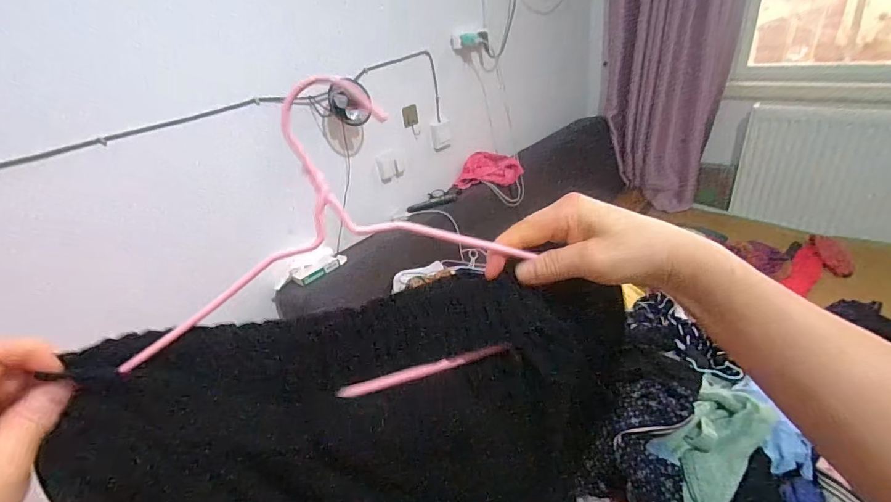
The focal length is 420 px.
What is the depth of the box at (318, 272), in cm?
125.6
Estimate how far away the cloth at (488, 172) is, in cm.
173.4
